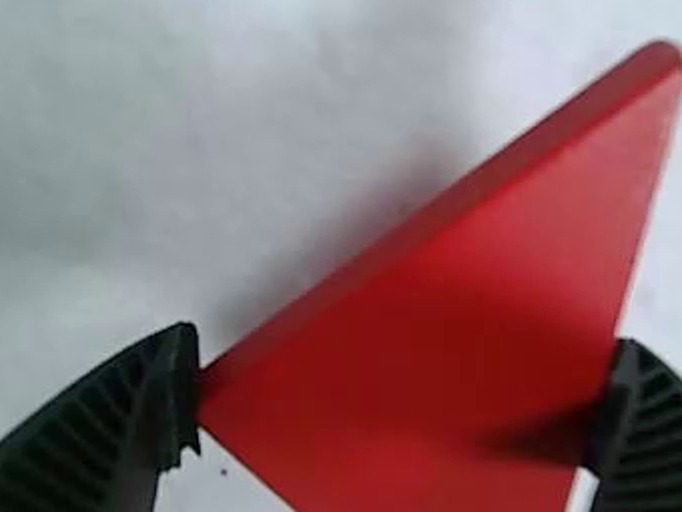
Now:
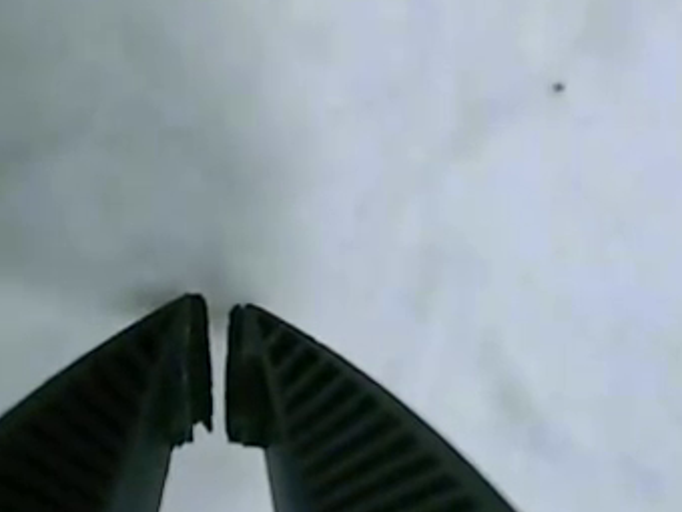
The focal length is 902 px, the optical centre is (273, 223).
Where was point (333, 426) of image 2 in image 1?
on the gripper
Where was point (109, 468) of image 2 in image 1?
on the gripper
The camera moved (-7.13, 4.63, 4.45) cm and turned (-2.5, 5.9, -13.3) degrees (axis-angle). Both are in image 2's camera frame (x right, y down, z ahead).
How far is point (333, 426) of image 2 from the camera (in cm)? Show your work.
In image 1: it moves with the camera, so can't triangulate
Depth ≈ 9.9 cm
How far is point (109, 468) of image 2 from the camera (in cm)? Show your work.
In image 1: it moves with the camera, so can't triangulate
Depth ≈ 9.4 cm
